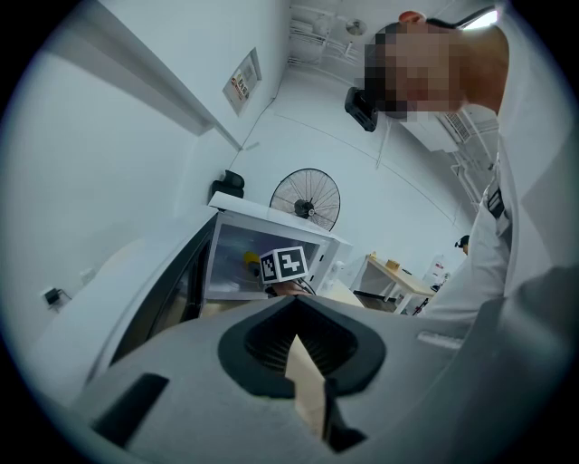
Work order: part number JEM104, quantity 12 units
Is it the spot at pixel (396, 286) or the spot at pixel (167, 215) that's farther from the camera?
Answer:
The spot at pixel (396, 286).
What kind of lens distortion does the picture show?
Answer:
Wide, fisheye-style curving
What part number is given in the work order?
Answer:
JEM104
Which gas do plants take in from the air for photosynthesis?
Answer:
Carbon dioxide
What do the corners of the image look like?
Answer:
Dark and rounded off
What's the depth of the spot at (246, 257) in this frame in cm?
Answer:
47 centimeters.
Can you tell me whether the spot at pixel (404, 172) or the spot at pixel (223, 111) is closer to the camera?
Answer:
The spot at pixel (223, 111).
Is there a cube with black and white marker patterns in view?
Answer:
Yes, a cube with black and white marker patterns is in view.
